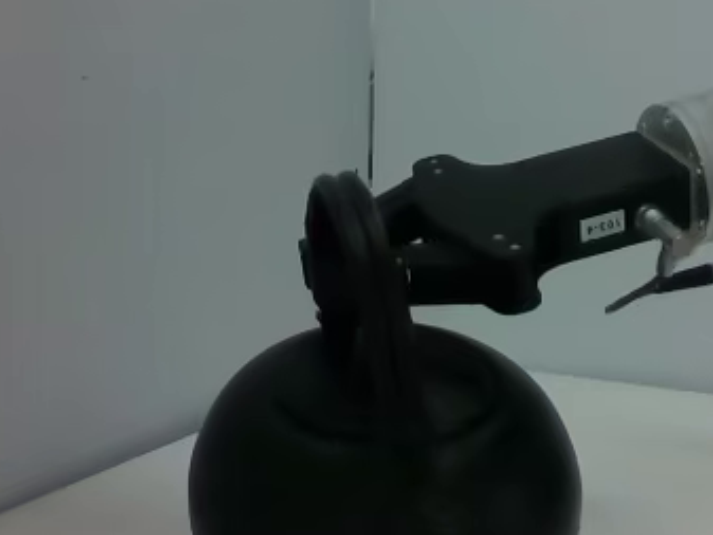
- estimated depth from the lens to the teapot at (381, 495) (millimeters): 378
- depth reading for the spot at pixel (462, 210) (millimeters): 460
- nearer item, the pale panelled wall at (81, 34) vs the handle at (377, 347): handle
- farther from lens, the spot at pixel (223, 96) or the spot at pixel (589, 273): spot at pixel (589, 273)
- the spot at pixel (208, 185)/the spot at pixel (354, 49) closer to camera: spot at pixel (208, 185)
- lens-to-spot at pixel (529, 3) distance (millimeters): 877
